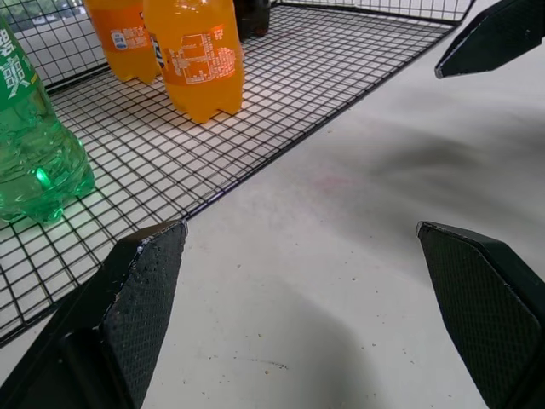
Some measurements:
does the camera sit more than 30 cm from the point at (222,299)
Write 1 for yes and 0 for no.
0

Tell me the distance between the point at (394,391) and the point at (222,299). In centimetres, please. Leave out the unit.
7.6

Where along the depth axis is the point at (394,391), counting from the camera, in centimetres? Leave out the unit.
11.3

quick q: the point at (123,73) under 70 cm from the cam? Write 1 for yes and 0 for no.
1

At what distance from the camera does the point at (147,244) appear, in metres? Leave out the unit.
0.076

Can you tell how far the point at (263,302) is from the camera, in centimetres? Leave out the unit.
14.5

